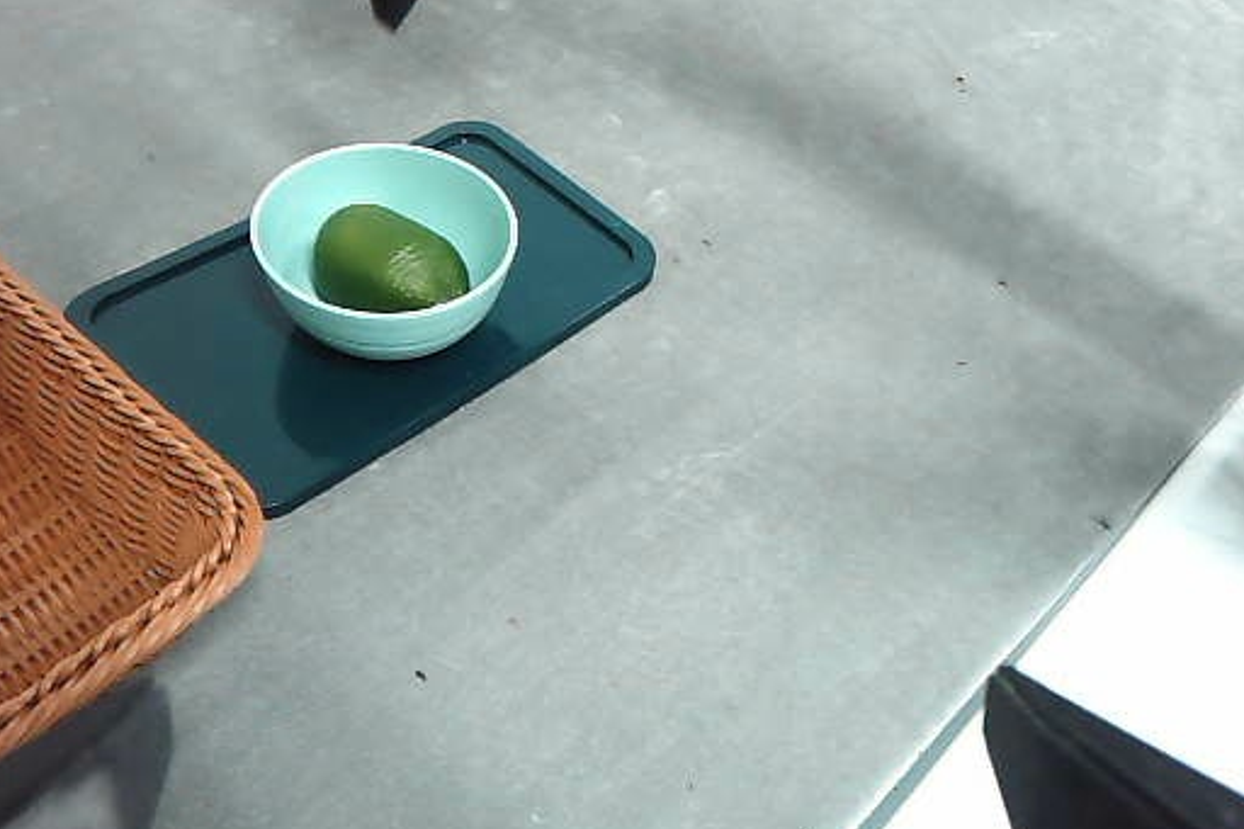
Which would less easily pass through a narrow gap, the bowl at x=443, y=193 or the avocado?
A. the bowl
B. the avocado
A. the bowl
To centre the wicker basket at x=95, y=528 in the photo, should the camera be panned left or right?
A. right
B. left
B. left
